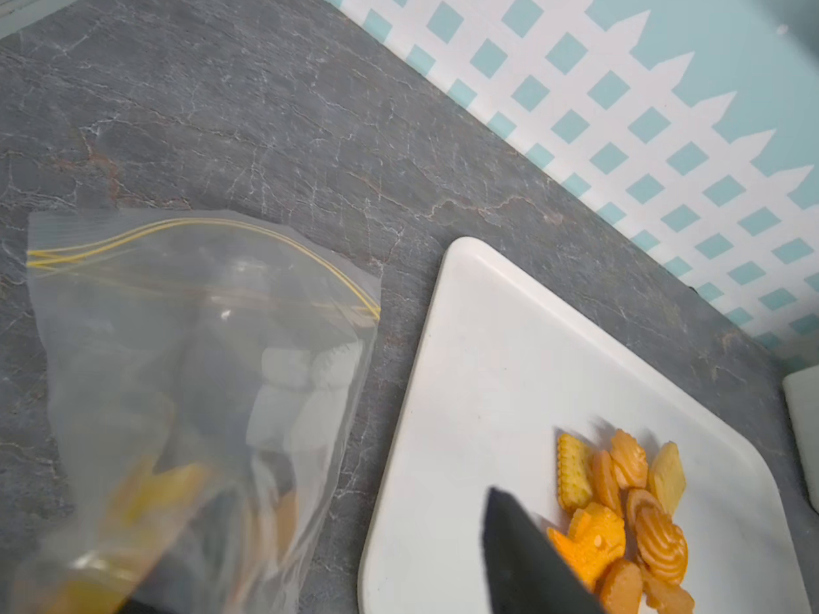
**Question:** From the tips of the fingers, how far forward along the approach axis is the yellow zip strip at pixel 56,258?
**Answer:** 131 mm from the fingertips.

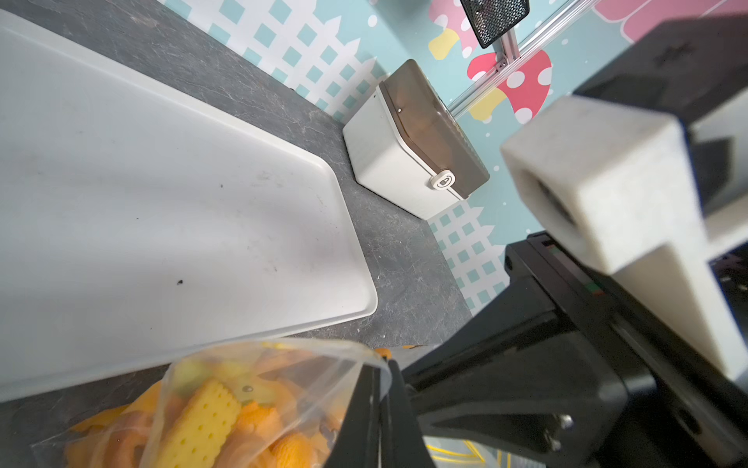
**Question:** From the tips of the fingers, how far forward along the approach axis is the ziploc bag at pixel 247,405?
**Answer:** 23 mm from the fingertips.

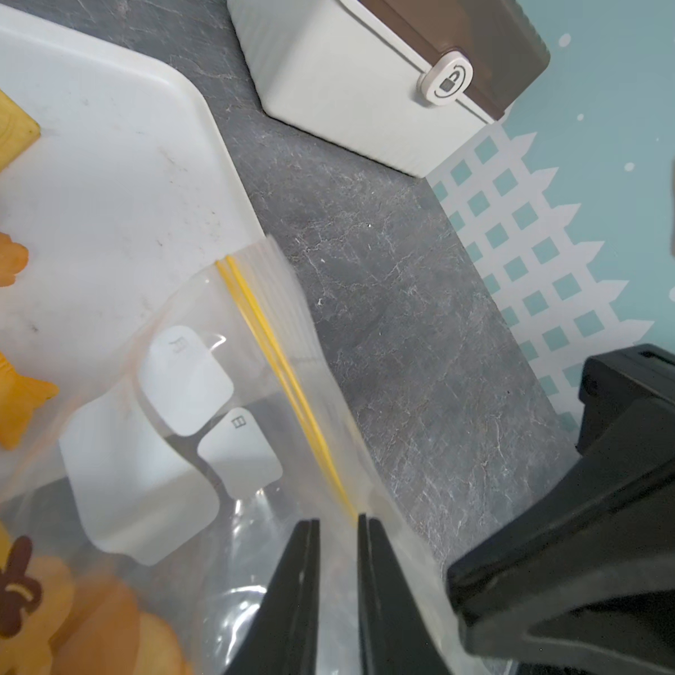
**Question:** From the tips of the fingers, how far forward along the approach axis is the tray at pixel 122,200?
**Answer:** 188 mm from the fingertips.

